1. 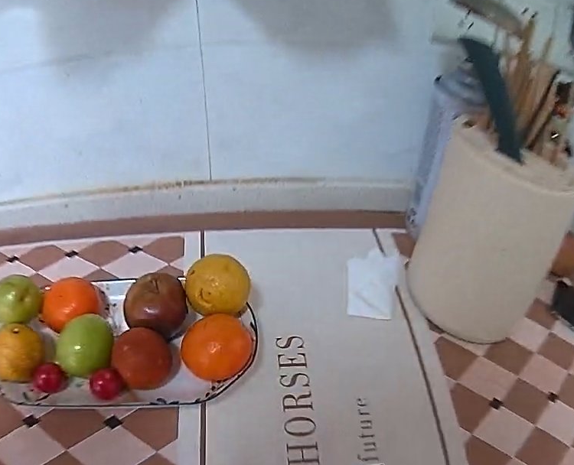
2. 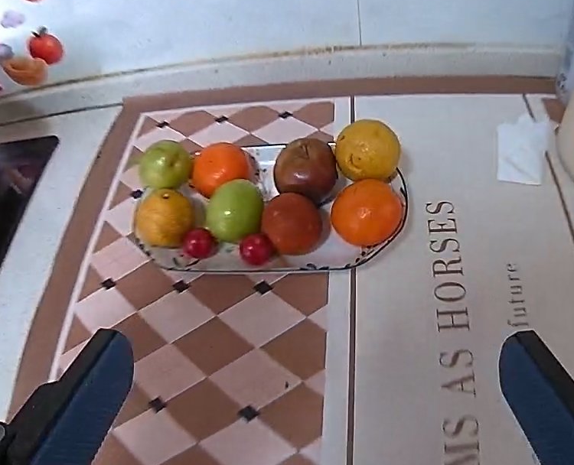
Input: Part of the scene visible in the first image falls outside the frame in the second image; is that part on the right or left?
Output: right
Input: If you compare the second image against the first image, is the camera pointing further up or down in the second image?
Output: down
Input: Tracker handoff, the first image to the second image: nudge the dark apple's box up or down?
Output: up
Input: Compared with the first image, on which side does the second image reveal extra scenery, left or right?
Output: left
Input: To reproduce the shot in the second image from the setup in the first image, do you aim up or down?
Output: down
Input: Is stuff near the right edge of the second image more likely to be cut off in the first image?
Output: no
